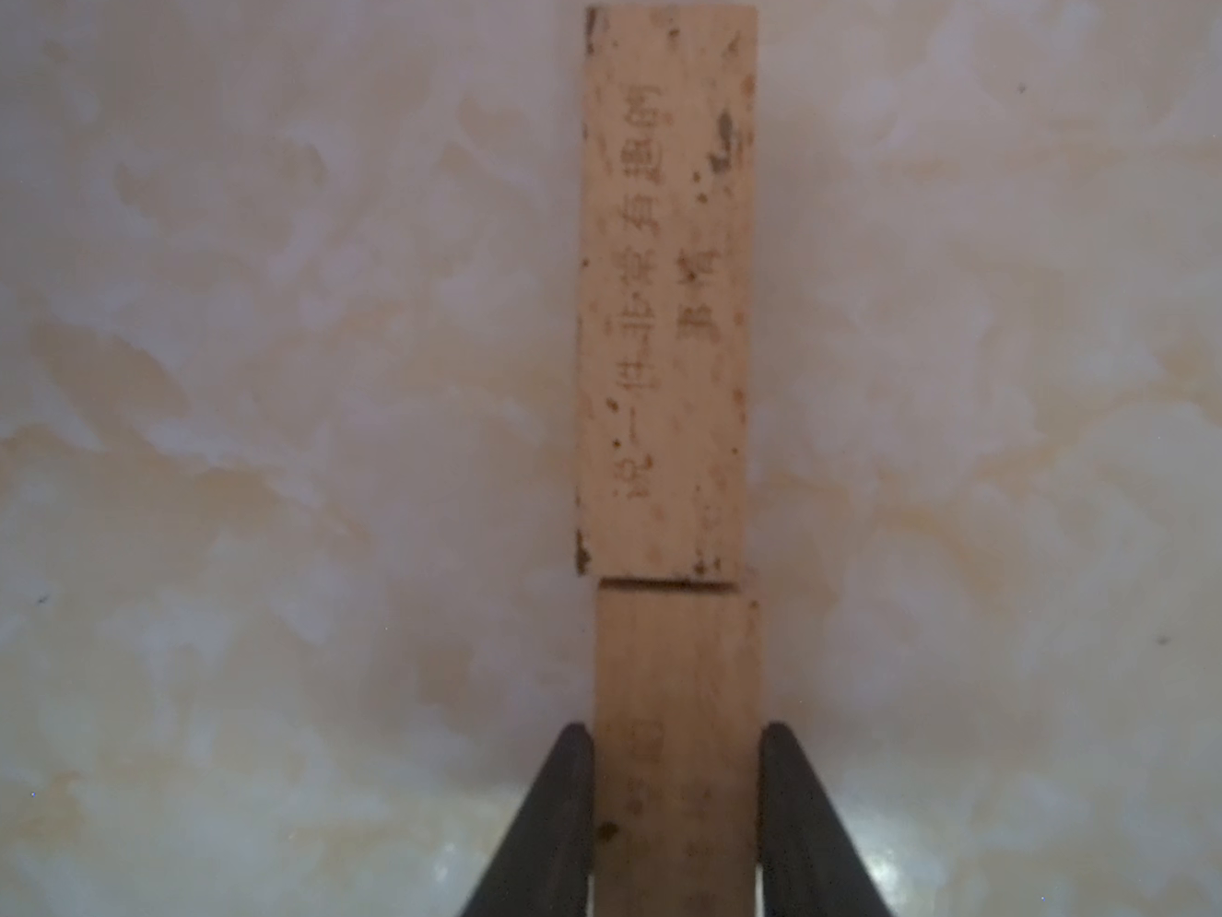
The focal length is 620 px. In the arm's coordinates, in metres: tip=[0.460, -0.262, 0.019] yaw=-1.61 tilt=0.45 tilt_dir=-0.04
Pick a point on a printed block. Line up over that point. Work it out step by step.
Printed block: pixel (667, 286)
Where the gripper would land: (677, 752)
Error right in the image ≈ -0.002 m
Error up in the image ≈ 0.065 m
Image right, in the arm's axes = (cos(yaw), sin(yaw)) = (cos(-1.61), sin(-1.61)) = (-0.039, -0.999)
Image up, in the arm's axes = (-sin(yaw), cos(yaw)) = (0.999, -0.039)
Move = error right × image right + error up × image up = -0.002 × (-0.039, -0.999) + 0.065 × (0.999, -0.039) = (0.065, -0.001) m
Goal = tip + move = (0.460, -0.262) + (0.065, -0.001) = (0.525, -0.263) m
Length of the move = √(0.065² + (-0.001)²) = 0.065 m
Lined up before the move (within 0.02 m)? 0.065 ≥ 0.02, so no
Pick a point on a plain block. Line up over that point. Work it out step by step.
Plain block: pixel (676, 658)
Where the gripper would land: (677, 752)
Error right in the image ≈ 0.000 m
Error up in the image ≈ 0.018 m
Image right, in the arm's axes = (cos(yaw), sin(yaw)) = (cos(-1.61), sin(-1.61)) = (-0.039, -0.999)
Image up, in the arm's axes = (-sin(yaw), cos(yaw)) = (0.999, -0.039)
Move = error right × image right + error up × image up = 0.000 × (-0.039, -0.999) + 0.018 × (0.999, -0.039) = (0.018, -0.001) m
Goal = tip + move = (0.460, -0.262) + (0.018, -0.001) = (0.478, -0.263) m
Length of the move = √(0.018² + (-0.001)²) = 0.018 m
Lined up before the move (within 0.02 m)? 0.018 < 0.02, so yes
